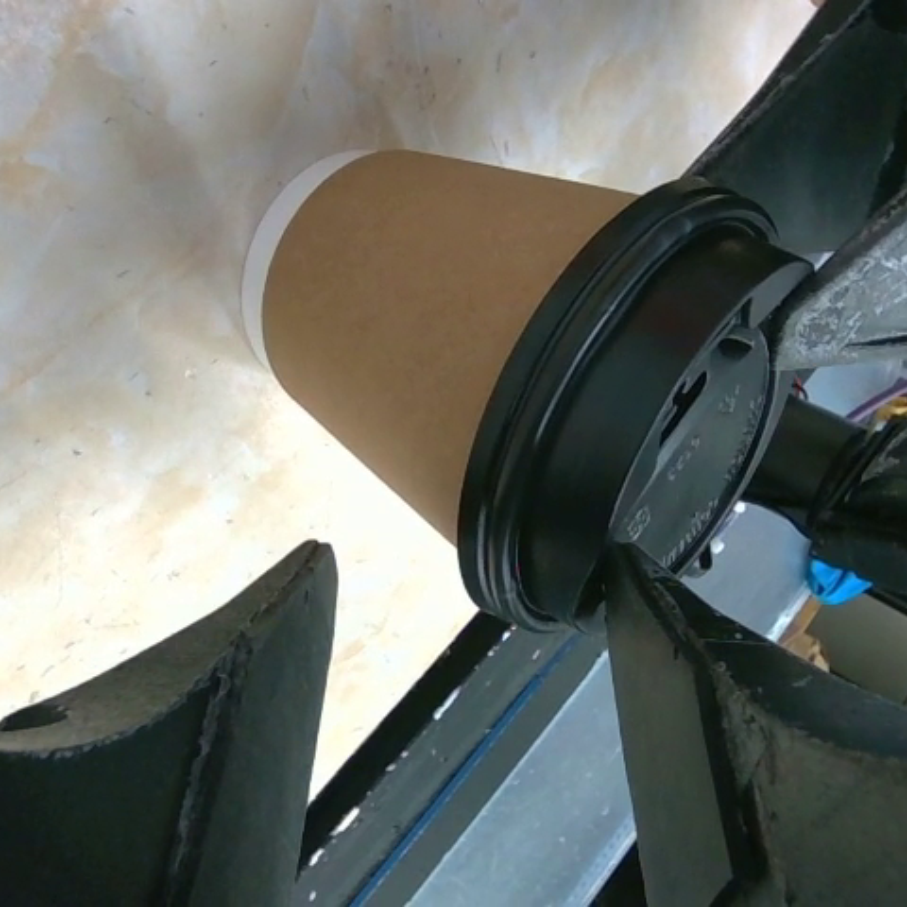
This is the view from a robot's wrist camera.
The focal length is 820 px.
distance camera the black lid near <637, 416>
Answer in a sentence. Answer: Its depth is about 0.119 m.
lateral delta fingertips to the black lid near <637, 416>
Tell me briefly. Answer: Just about 0.025 m right.
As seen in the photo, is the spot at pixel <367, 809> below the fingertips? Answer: Yes.
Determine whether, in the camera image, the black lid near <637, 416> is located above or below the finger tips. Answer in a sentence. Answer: In the camera image, the black lid near <637, 416> is above the finger tips.
